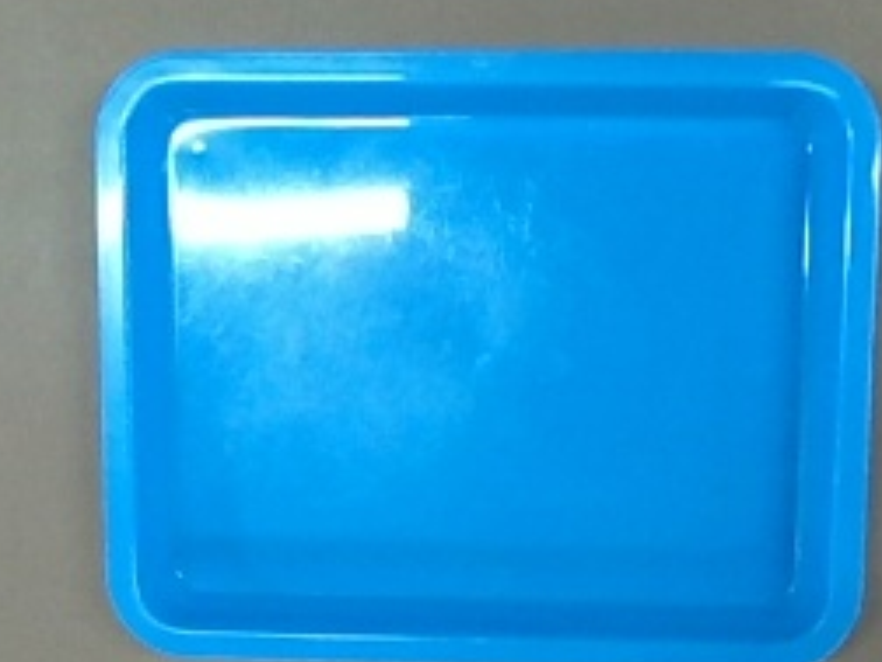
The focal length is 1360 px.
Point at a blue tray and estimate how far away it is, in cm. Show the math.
Pixel: (484, 345)
Endpoints: (103, 362), (869, 362)
Size in the image = 869 - 103 = 766 px
True size: about 33.2 cm
Distance = focal length * true size / size in the image = 1360 * 33.2 / 766 = 58.9 cm
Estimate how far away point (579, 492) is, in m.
0.619
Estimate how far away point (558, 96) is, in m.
0.578
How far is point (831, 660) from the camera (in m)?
0.625
